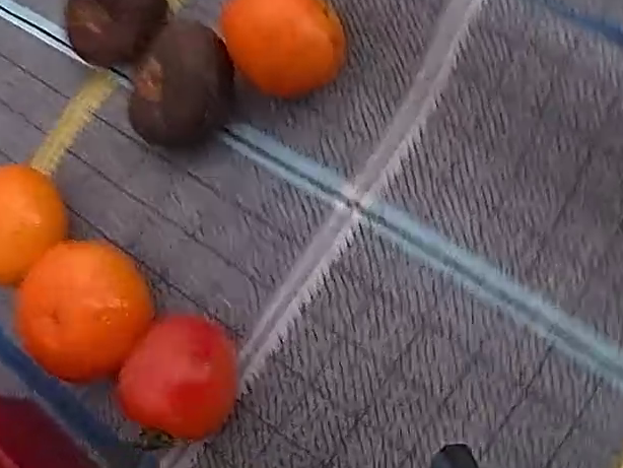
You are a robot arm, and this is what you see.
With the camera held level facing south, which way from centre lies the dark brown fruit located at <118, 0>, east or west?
east

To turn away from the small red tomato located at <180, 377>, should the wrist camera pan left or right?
right

